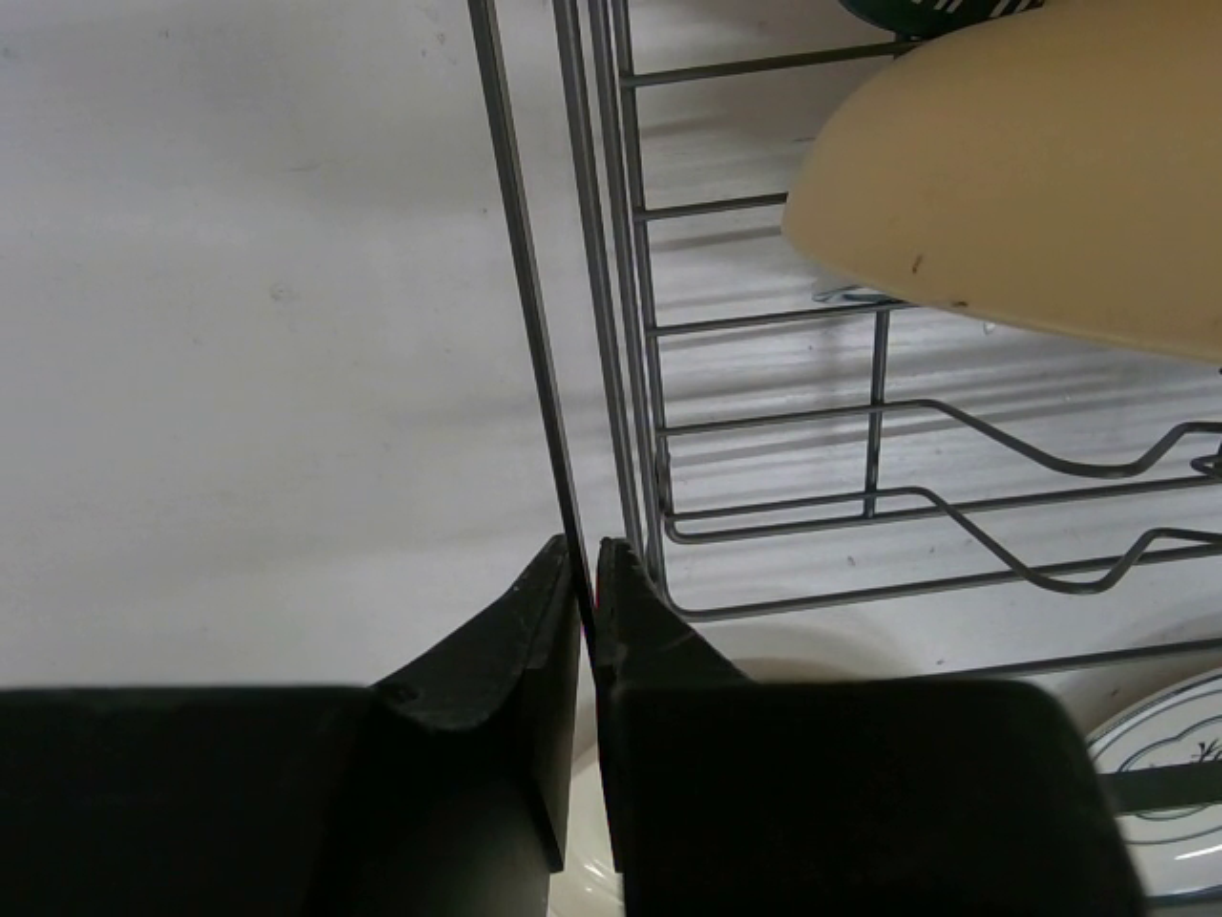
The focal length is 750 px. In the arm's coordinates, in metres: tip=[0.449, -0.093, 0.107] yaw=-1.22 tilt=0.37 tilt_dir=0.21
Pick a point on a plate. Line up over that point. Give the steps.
Plate: pixel (1173, 726)
Where the gripper would land: (579, 373)
Offset right in the image ~ 0.252 m
Offset up in the image ~ -0.168 m
Image right, in the arm's axes = (cos(yaw), sin(yaw)) = (cos(-1.22), sin(-1.22)) = (0.344, -0.939)
Image up, in the arm's axes = (-sin(yaw), cos(yaw)) = (0.939, 0.344)
Move = offset right * image right + offset up * image up = 0.252 * (0.344, -0.939) + (-0.168) * (0.939, 0.344) = (-0.071, -0.294) m
New position = tip + move = (0.449, -0.093) + (-0.071, -0.294) = (0.378, -0.387) m
Distance to move = sqrt((-0.071)**2 + (-0.294)**2) = 0.302 m
Lined up to begin with (within 0.02 m)? 0.302 >= 0.02, so no
